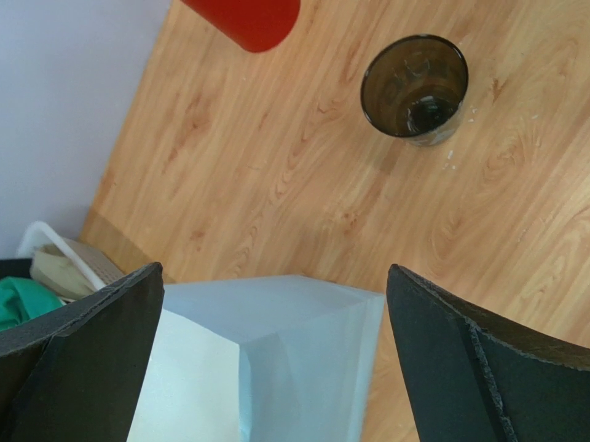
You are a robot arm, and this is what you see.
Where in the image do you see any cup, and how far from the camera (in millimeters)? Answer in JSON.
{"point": [415, 88], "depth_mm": 421}
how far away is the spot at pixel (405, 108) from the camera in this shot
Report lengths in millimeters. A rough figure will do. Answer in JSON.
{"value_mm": 431}
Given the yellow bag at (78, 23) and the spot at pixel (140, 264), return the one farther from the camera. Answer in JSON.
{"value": null}
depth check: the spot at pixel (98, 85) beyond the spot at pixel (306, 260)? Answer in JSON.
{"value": true}
